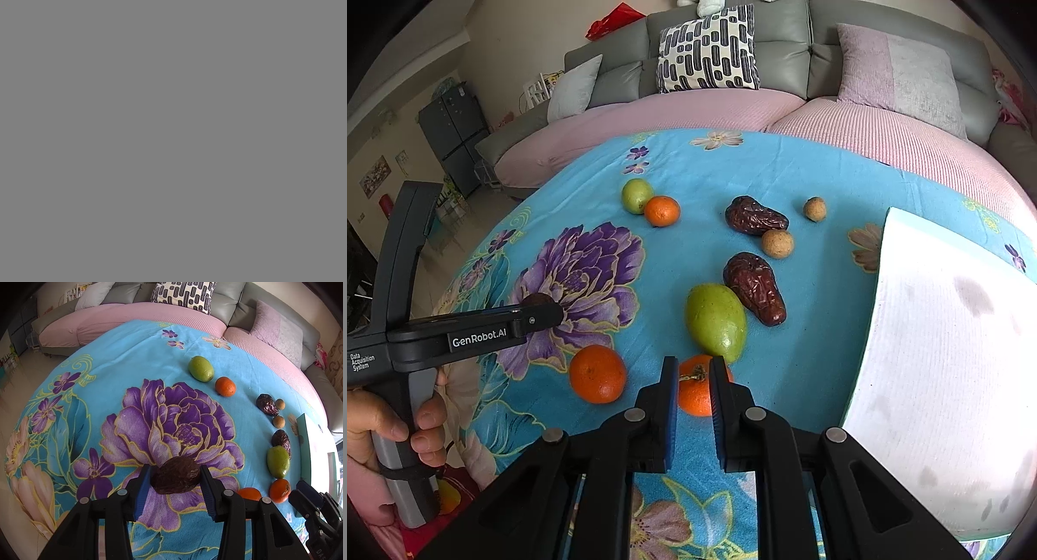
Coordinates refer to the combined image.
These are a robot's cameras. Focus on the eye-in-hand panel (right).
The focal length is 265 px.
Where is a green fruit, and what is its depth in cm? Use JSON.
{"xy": [716, 321], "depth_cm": 15.1}
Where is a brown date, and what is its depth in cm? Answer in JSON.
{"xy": [755, 287], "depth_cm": 16.5}
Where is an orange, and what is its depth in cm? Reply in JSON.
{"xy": [697, 388], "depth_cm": 13.1}
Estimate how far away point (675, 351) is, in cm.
17.2
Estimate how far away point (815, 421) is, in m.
0.126
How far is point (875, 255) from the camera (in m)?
0.185
